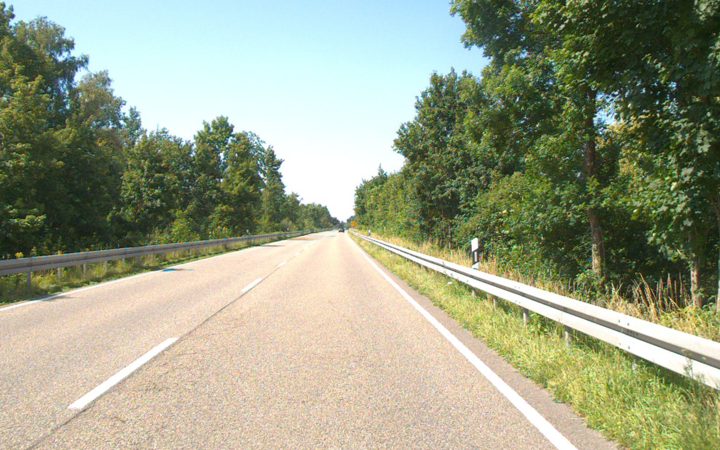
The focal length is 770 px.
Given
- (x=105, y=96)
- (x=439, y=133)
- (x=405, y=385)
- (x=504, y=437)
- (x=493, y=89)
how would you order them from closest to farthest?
(x=504, y=437) → (x=405, y=385) → (x=493, y=89) → (x=439, y=133) → (x=105, y=96)

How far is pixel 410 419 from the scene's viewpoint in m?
6.25

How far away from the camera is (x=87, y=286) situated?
769 inches

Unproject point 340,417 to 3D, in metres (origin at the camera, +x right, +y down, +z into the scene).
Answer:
(-0.16, 1.50, 6.27)

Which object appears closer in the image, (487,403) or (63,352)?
(487,403)

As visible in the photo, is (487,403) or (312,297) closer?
(487,403)

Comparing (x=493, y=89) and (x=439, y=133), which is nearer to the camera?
(x=493, y=89)

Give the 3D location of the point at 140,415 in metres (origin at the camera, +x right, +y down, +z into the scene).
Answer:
(-1.80, 1.49, 6.30)

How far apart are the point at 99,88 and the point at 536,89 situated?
5636cm

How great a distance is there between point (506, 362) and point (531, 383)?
135 centimetres

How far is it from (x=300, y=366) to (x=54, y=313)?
273 inches

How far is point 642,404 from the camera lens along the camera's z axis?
5893 millimetres

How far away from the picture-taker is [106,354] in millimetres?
9291

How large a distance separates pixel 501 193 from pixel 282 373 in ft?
84.4

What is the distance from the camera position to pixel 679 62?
12.4m

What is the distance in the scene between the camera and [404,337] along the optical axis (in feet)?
36.6

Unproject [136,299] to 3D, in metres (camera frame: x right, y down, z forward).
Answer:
(-4.76, 1.51, 16.38)

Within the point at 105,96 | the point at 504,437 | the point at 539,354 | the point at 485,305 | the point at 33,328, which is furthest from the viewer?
the point at 105,96

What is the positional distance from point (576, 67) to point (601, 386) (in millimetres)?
10960

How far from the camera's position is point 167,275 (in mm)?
24438

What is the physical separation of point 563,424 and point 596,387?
550 millimetres

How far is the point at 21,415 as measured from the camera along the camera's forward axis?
20.7 ft

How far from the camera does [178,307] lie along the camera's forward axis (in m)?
14.8
